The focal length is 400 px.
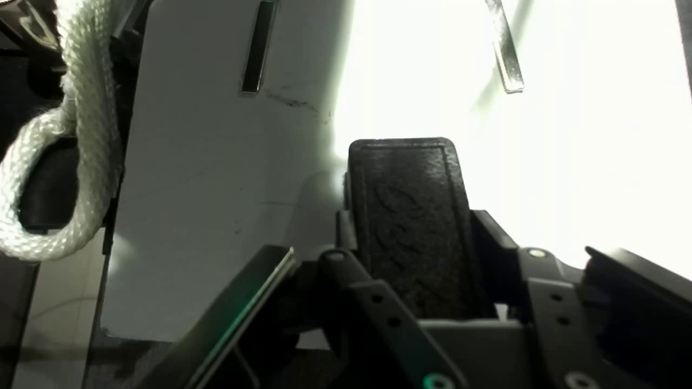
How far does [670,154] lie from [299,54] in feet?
0.651

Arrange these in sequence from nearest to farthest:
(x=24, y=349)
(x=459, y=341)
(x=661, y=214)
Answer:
(x=459, y=341) < (x=661, y=214) < (x=24, y=349)

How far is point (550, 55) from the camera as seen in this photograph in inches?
8.40

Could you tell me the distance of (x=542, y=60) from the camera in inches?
8.40

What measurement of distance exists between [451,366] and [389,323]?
18 mm

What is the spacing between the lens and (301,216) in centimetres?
20.7

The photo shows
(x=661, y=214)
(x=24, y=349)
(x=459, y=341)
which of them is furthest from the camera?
(x=24, y=349)

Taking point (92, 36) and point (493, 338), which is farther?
point (92, 36)

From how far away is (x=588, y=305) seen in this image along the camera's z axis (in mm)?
114

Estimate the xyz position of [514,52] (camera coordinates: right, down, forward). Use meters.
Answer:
(0.092, -0.077, 0.215)

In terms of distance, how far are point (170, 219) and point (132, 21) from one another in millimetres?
134

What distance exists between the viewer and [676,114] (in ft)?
0.650

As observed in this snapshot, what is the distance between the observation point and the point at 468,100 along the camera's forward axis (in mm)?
212

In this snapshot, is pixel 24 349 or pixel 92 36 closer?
pixel 92 36

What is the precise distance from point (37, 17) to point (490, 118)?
0.984 feet

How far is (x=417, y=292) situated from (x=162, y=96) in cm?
18.6

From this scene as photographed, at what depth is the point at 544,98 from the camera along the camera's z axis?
0.682ft

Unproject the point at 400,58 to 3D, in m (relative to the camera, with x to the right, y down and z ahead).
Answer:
(0.031, -0.076, 0.222)

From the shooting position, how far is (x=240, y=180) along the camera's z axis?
8.47 inches

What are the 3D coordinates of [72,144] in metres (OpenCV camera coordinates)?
(-0.198, -0.036, 0.288)

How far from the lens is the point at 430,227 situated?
15.3 cm

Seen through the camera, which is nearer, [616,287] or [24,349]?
[616,287]

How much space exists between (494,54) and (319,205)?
4.97 inches
